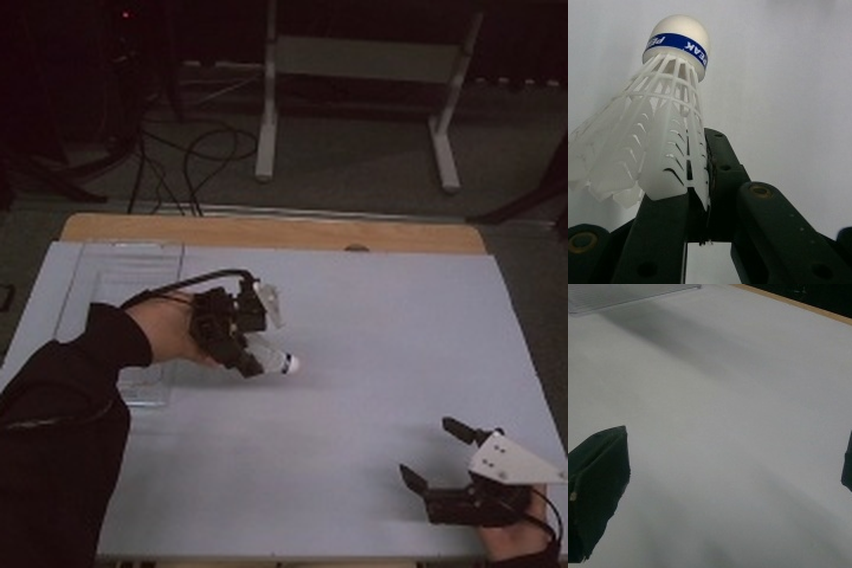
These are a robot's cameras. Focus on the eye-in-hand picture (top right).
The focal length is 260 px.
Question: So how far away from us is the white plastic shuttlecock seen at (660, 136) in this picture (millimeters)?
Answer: About 80 mm.

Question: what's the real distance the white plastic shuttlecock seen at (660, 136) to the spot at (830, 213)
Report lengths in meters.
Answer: About 0.227 m apart.

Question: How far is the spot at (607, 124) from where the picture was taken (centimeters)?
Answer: Maybe 8.3 cm.

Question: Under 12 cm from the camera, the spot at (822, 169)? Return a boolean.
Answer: false

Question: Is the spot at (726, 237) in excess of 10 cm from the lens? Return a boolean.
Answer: false

